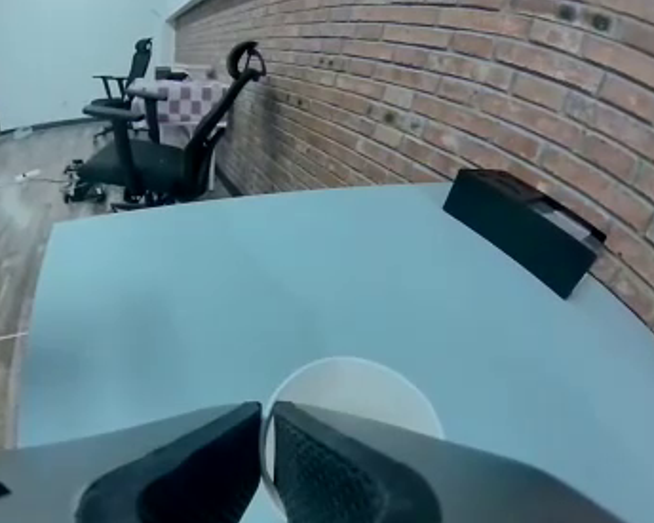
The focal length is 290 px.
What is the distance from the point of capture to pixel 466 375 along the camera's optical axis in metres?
0.24

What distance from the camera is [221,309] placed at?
0.747ft

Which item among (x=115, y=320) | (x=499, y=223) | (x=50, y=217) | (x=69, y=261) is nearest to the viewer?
(x=115, y=320)

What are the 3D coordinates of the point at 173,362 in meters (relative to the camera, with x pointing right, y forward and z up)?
(-0.107, 0.178, -0.073)

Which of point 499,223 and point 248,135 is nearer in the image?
point 499,223

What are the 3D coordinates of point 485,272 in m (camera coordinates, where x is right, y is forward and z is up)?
(0.217, 0.379, -0.015)

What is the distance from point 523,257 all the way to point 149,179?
4.335 ft

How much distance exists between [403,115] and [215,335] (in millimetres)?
802

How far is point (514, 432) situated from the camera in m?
0.20

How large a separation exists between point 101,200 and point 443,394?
7.163ft

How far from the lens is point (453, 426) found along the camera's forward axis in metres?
0.20

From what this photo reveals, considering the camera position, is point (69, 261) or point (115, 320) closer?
point (115, 320)

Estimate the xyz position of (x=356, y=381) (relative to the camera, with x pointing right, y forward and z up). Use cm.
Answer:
(1.5, 13.2, -5.7)

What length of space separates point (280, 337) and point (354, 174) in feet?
2.81

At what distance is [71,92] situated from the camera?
258.4cm

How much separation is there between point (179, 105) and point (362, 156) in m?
1.29

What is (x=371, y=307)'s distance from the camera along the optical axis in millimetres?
276

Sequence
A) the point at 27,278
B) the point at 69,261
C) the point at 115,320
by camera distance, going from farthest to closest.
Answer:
1. the point at 27,278
2. the point at 69,261
3. the point at 115,320

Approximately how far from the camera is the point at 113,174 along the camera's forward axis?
3.255 feet

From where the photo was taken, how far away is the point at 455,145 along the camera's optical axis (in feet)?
2.23

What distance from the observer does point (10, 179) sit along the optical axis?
1.51m

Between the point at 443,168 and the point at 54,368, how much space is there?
2.703 feet
